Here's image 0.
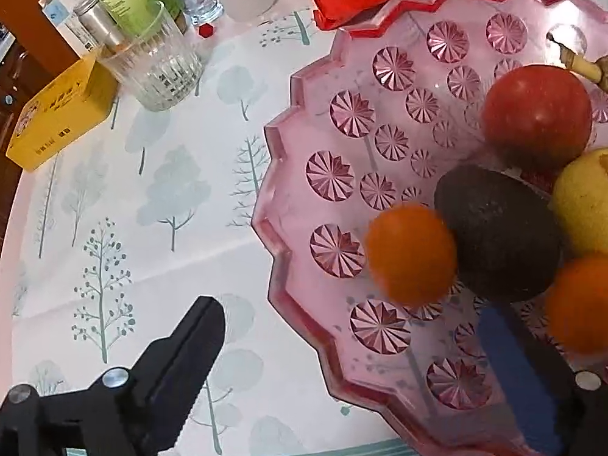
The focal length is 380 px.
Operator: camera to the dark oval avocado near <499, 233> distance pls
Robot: Roughly 15.6 cm.
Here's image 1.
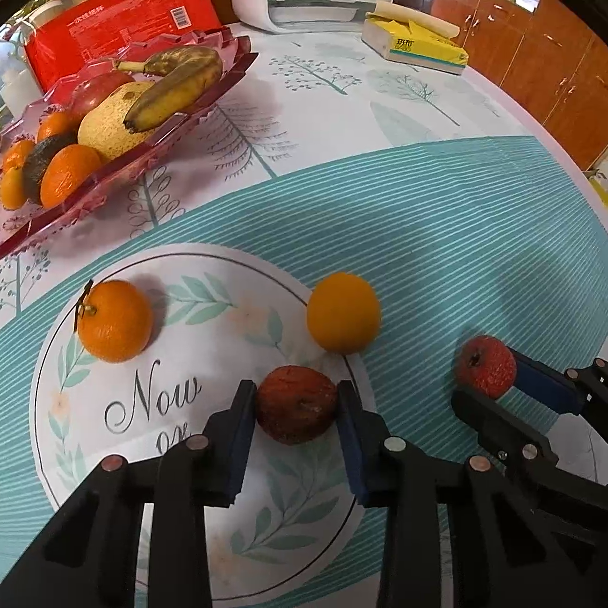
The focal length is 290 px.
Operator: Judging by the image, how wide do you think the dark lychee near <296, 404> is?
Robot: The dark lychee near <296, 404>: about 3.1 cm.
